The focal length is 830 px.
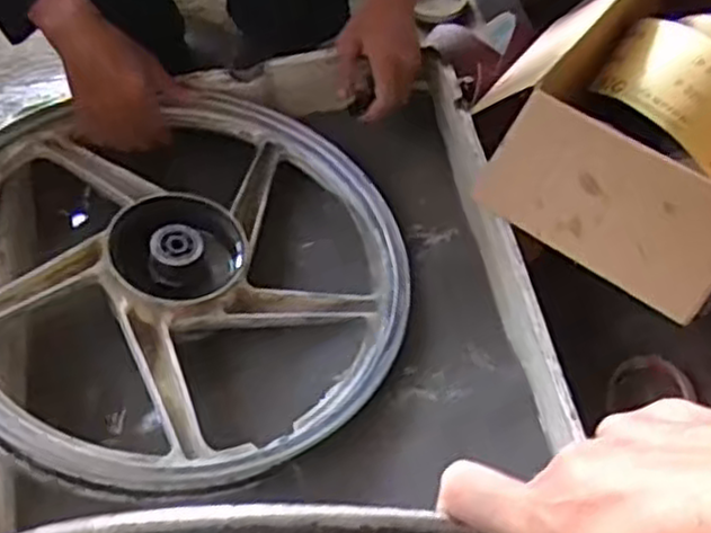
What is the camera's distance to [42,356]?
755mm

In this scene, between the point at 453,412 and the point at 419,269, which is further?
the point at 419,269

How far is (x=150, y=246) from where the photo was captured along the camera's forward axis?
2.477ft

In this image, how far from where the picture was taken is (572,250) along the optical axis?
2.405 feet

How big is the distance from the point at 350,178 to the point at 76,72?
295 mm

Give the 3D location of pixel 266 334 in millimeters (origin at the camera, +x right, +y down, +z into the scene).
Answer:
(-86, 65, 797)

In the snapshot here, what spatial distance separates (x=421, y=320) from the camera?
0.786m

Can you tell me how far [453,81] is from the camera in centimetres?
86.4

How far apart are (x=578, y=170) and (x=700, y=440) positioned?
1.689ft

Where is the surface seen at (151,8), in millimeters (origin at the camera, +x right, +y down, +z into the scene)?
(-237, -300, 962)

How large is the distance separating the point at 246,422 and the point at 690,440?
1.717ft

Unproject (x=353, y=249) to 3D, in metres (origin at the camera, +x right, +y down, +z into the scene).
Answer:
(-0.002, -0.017, 0.843)

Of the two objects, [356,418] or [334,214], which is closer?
[356,418]

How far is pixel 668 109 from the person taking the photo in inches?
30.86

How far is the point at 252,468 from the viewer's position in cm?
67.2

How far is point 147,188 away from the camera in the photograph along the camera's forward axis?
0.811 metres

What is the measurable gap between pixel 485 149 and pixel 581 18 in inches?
7.12

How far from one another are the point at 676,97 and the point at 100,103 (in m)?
0.558

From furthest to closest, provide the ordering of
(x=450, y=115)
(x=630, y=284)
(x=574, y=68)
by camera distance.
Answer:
(x=450, y=115) > (x=574, y=68) > (x=630, y=284)

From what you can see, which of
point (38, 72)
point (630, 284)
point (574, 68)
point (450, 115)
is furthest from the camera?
point (38, 72)

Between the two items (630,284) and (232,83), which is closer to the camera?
(630,284)

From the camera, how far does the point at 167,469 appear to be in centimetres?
65.5

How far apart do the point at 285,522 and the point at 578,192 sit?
0.519 metres
